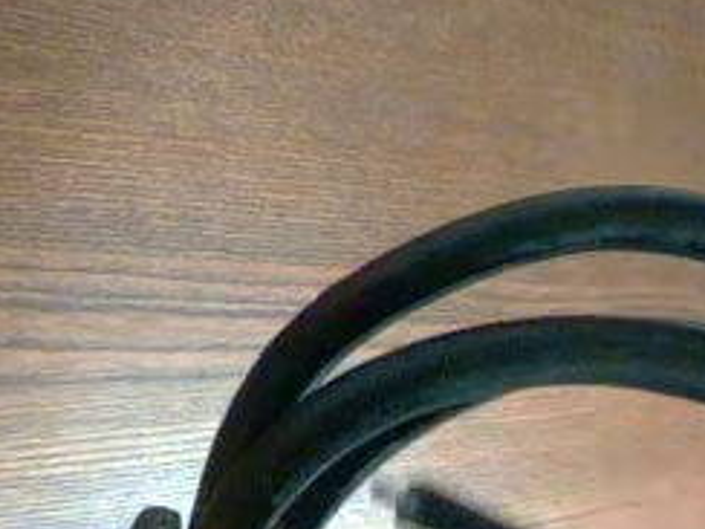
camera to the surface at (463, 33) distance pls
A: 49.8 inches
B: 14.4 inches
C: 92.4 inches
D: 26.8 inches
B
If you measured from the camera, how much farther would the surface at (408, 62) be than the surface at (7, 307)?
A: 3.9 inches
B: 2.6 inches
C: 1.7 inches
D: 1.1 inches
A
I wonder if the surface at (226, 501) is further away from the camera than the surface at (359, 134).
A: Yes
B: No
B
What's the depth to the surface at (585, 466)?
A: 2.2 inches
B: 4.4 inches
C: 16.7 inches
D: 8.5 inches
C
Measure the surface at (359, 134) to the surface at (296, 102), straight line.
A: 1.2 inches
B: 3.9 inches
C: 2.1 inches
A
